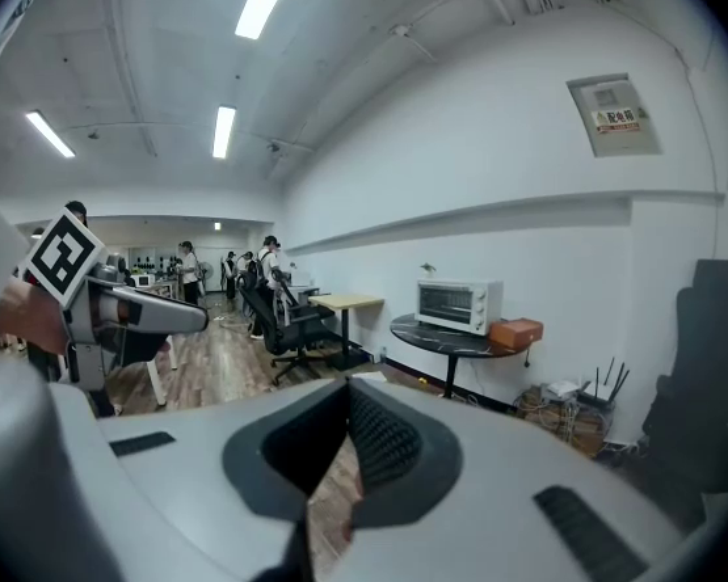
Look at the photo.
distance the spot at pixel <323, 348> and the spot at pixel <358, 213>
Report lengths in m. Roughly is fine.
approx 1.8 metres

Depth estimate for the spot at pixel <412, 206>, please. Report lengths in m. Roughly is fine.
1.6 metres or so.

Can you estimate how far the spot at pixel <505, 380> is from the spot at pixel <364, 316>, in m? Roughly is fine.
That's roughly 1.6 metres.

